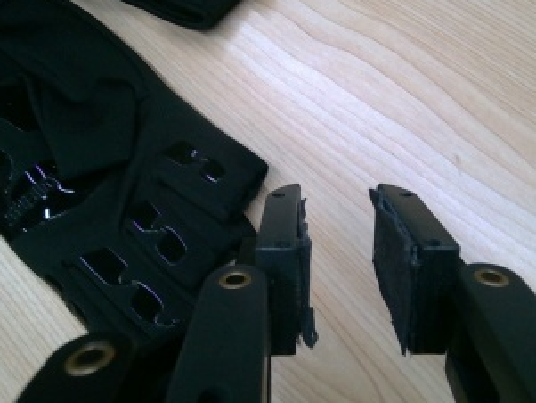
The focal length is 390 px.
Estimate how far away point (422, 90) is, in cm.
19.1
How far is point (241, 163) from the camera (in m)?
0.174
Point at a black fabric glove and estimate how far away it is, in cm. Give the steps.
Location: (113, 186)
Endpoints: (11, 243), (154, 73)
Apparent span = √((154 − 11)² + (243 − 73)²) = 222 px
Real span ≈ 10.0 cm
Distance = focal length × real span / apparent span = 390 × 10.0 / 222 = 17.6 cm
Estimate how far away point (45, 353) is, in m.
0.156
